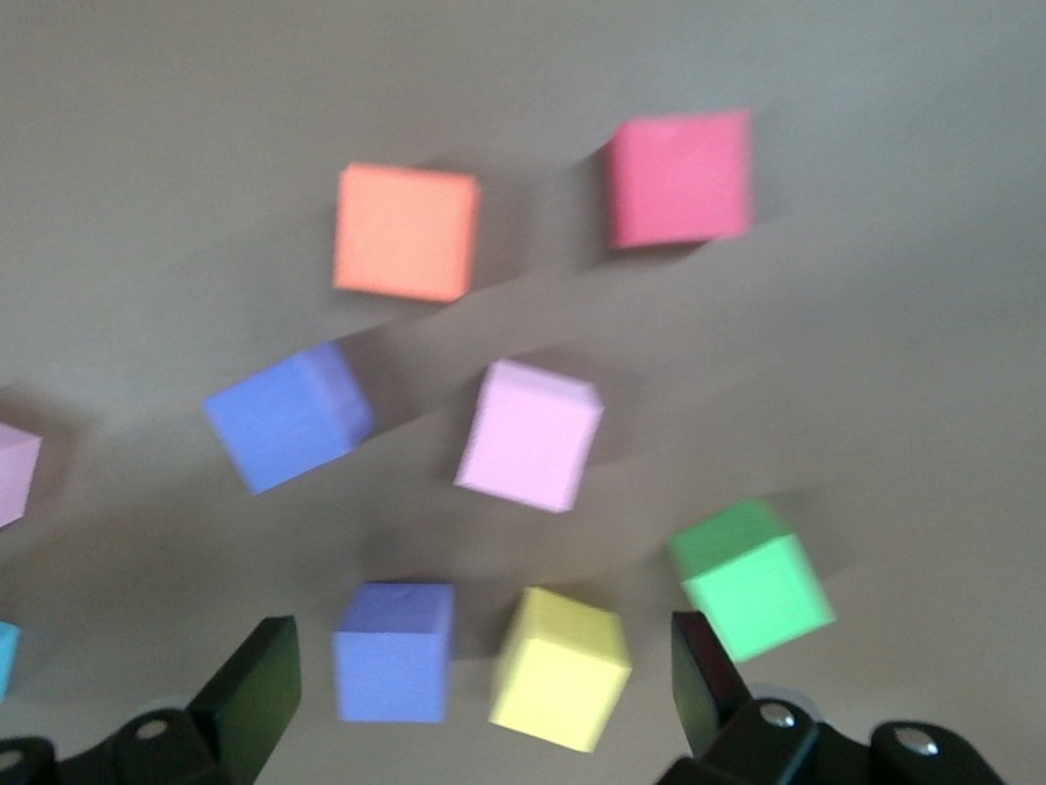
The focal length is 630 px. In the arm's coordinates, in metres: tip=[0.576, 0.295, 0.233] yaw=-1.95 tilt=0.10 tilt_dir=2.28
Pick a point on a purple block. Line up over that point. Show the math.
Purple block: at (535, 424)
Going straight down, the gripper lands at: (517, 441)
Error right in the image ≈ 0.009 m
Error up in the image ≈ 0.010 m
Image right, in the arm's axes = (cos(yaw), sin(yaw)) = (cos(-1.95), sin(-1.95)) = (-0.370, -0.929)
Image up, in the arm's axes = (-sin(yaw), cos(yaw)) = (0.929, -0.370)
Move = error right × image right + error up × image up = 0.009 × (-0.370, -0.929) + 0.010 × (0.929, -0.370) = (0.006, -0.012) m
Target = tip + move = (0.576, 0.295) + (0.006, -0.012) = (0.582, 0.283) m
Length of the move = √(0.006² + (-0.012)²) = 0.013 m
Lined up already (within 0.02 m)? 0.013 < 0.02, so yes
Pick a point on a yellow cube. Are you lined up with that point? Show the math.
Yellow cube: at (561, 669)
Going straight down, the gripper lands at: (517, 441)
Error right in the image ≈ 0.023 m
Error up in the image ≈ -0.139 m
Image right, in the arm's axes = (cos(yaw), sin(yaw)) = (cos(-1.95), sin(-1.95)) = (-0.370, -0.929)
Image up, in the arm's axes = (-sin(yaw), cos(yaw)) = (0.929, -0.370)
Move = error right × image right + error up × image up = 0.023 × (-0.370, -0.929) + (-0.139) × (0.929, -0.370) = (-0.138, 0.030) m
Target = tip + move = (0.576, 0.295) + (-0.138, 0.030) = (0.438, 0.325) m
Length of the move = √((-0.138)² + 0.030²) = 0.141 m
Lined up (within 0.02 m)? 0.141 ≥ 0.02, so no
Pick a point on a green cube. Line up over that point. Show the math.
Green cube: at (746, 571)
Going straight down, the gripper lands at: (517, 441)
Error right in the image ≈ 0.127 m
Error up in the image ≈ -0.078 m
Image right, in the arm's axes = (cos(yaw), sin(yaw)) = (cos(-1.95), sin(-1.95)) = (-0.370, -0.929)
Image up, in the arm's axes = (-sin(yaw), cos(yaw)) = (0.929, -0.370)
Move = error right × image right + error up × image up = 0.127 × (-0.370, -0.929) + (-0.078) × (0.929, -0.370) = (-0.119, -0.089) m
Target = tip + move = (0.576, 0.295) + (-0.119, -0.089) = (0.457, 0.206) m
Length of the move = √((-0.119)² + (-0.089)²) = 0.149 m
Lined up already (within 0.02 m)? 0.149 ≥ 0.02, so no
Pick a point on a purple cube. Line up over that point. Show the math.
Purple cube: at (20, 448)
Going straight down, the gripper lands at: (517, 441)
Error right in the image ≈ -0.311 m
Error up in the image ≈ -0.014 m
Image right, in the arm's axes = (cos(yaw), sin(yaw)) = (cos(-1.95), sin(-1.95)) = (-0.370, -0.929)
Image up, in the arm's axes = (-sin(yaw), cos(yaw)) = (0.929, -0.370)
Move = error right × image right + error up × image up = -0.311 × (-0.370, -0.929) + (-0.014) × (0.929, -0.370) = (0.102, 0.294) m
Target = tip + move = (0.576, 0.295) + (0.102, 0.294) = (0.678, 0.589) m
Length of the move = √(0.102² + 0.294²) = 0.311 m
Lined up already (within 0.02 m)? 0.311 ≥ 0.02, so no
